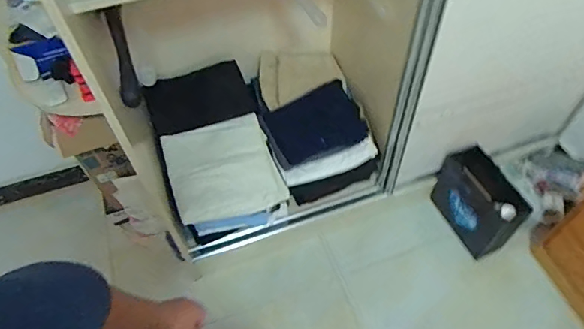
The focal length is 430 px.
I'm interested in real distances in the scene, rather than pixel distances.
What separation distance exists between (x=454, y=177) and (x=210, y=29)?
3.772 feet

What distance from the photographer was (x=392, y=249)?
187.2 centimetres

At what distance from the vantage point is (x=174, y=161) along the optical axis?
156.6 cm

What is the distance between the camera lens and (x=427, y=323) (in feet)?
5.878

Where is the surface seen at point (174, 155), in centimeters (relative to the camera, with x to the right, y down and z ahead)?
(-43.0, -3.4, 158.2)

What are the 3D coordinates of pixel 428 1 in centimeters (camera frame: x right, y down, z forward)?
(34.7, -41.3, 109.5)

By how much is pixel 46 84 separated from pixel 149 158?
19.13 inches

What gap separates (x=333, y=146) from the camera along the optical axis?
1.652 m

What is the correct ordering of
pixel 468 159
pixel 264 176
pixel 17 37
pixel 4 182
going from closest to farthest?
pixel 17 37 → pixel 264 176 → pixel 468 159 → pixel 4 182

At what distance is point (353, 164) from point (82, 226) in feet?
3.675

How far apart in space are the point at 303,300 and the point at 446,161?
2.626ft

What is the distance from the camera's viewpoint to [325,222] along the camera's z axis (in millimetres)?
1862

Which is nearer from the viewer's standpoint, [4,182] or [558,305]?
[558,305]

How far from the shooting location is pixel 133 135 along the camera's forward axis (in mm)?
1527

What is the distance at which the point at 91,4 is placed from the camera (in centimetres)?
87.3

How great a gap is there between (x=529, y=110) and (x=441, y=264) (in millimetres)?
713

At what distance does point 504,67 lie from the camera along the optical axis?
4.607 ft

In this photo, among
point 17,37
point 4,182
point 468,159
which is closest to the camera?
point 17,37

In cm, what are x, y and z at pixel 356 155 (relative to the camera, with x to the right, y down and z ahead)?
(24.2, -3.5, 163.2)

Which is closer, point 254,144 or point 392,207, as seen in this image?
point 254,144

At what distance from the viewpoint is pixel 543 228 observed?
1773mm

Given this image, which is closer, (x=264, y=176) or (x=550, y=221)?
(x=264, y=176)

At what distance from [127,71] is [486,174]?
1310 mm
